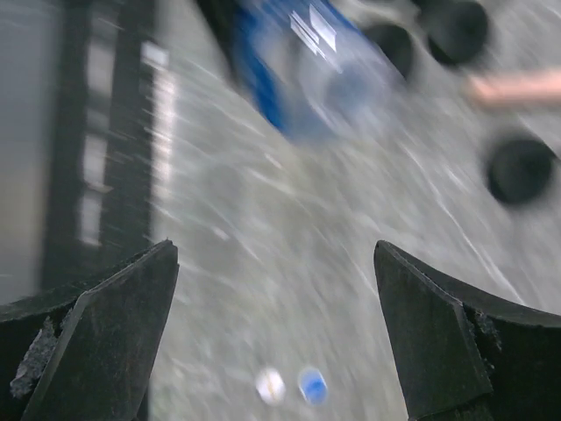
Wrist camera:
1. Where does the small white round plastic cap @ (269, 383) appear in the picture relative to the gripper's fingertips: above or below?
Below
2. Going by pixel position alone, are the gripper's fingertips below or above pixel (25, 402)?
Above
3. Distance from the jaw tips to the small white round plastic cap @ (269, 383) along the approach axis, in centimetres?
Roughly 1.3 cm
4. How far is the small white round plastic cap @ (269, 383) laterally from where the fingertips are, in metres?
Left by 0.014 m
